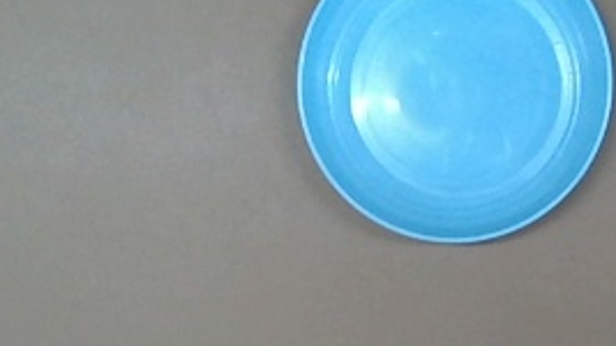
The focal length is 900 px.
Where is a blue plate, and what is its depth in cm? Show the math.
Location: (455, 58)
Endpoints: (298, 83), (612, 83)
Span in the image = 612 - 298 = 314 px
Physical span ~ 19.9 cm
Depth = focal length * physical span / span in the image = 900 * 19.9 / 314 = 57.0 cm
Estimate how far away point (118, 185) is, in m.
0.60
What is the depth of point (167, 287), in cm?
60.8
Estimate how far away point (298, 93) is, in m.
0.57
